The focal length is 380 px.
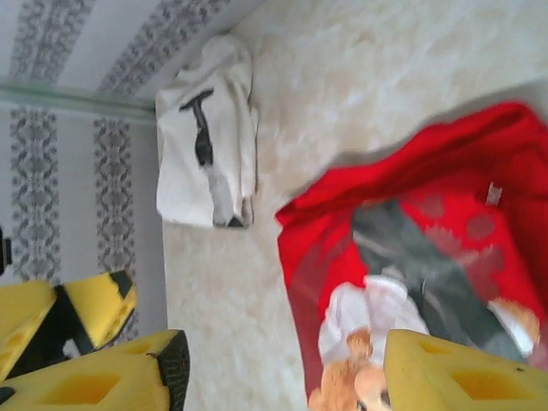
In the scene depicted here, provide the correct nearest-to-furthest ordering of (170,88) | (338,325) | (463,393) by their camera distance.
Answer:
(463,393)
(338,325)
(170,88)

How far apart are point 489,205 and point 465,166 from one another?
0.160 feet

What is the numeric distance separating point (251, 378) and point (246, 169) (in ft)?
0.913

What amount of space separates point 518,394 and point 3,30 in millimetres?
651

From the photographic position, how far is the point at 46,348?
0.921ft

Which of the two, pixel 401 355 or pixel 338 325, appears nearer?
pixel 401 355

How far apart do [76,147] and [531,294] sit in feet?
2.439

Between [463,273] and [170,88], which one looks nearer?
[463,273]

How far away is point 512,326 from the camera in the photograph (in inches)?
8.50

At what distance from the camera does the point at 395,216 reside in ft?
0.858

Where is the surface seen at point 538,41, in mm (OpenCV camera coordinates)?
(173, -107, 237)

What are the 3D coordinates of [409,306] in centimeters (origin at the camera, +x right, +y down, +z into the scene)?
(10.0, 7.5, 27.3)

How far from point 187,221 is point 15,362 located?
34.9 centimetres

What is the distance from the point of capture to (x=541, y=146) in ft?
0.744

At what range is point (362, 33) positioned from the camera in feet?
1.143

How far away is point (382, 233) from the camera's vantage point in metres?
0.274

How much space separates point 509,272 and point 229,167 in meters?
0.340

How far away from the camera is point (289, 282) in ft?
1.224

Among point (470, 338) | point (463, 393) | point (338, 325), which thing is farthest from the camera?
point (338, 325)

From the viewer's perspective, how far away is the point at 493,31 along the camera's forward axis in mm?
259

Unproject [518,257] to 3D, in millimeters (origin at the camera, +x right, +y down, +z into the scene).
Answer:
(144, 30, 215)

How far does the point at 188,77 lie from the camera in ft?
1.950

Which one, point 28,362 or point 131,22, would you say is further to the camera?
point 131,22
